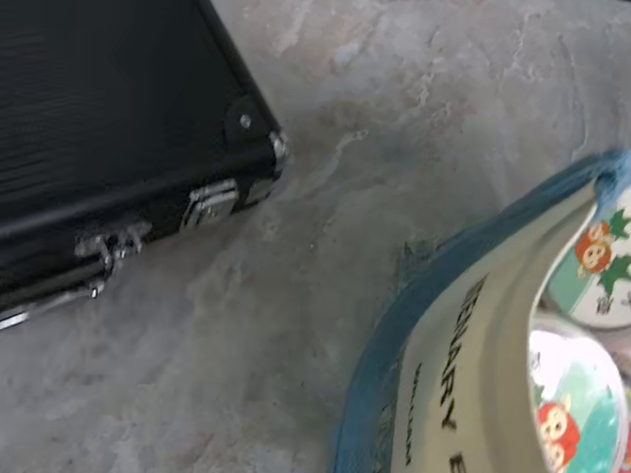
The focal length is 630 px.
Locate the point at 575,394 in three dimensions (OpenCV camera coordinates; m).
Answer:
(0.105, 0.061, 0.241)

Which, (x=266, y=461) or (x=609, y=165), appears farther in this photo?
(x=266, y=461)

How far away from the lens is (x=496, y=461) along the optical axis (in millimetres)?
185

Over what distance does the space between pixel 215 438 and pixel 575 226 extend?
0.785 ft

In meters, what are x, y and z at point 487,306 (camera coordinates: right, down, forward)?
(0.060, 0.023, 0.213)

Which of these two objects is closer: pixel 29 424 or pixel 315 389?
pixel 29 424

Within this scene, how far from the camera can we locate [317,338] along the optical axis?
16.01 inches

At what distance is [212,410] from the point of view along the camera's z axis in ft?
1.223

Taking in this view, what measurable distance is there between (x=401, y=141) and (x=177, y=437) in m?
0.254

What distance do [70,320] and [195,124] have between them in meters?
0.113

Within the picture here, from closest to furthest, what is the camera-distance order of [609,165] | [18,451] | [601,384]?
1. [609,165]
2. [601,384]
3. [18,451]

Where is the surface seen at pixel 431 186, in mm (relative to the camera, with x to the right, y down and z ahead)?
(93, -36, 488)

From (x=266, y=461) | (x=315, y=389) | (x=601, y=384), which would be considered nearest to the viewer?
(x=601, y=384)

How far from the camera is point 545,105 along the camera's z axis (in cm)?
57.5

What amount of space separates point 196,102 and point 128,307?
11.0cm

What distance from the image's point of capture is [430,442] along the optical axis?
0.753 ft

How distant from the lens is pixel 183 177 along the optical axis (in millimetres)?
358

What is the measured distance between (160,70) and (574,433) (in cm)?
28.0

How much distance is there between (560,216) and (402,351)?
9.8cm

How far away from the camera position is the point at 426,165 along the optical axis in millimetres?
496

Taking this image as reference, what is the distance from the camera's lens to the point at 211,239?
41.4 cm

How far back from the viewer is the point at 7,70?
1.152ft

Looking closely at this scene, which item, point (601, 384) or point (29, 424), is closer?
point (601, 384)
